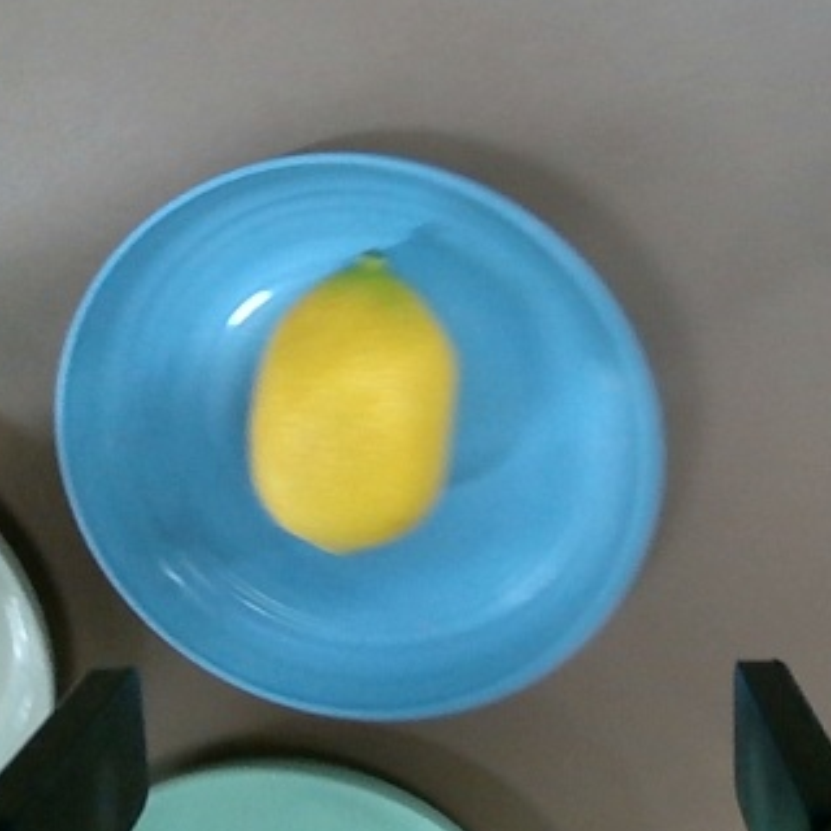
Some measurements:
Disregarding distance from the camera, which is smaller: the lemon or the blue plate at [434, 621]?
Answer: lemon
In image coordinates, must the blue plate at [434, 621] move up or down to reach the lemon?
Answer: up
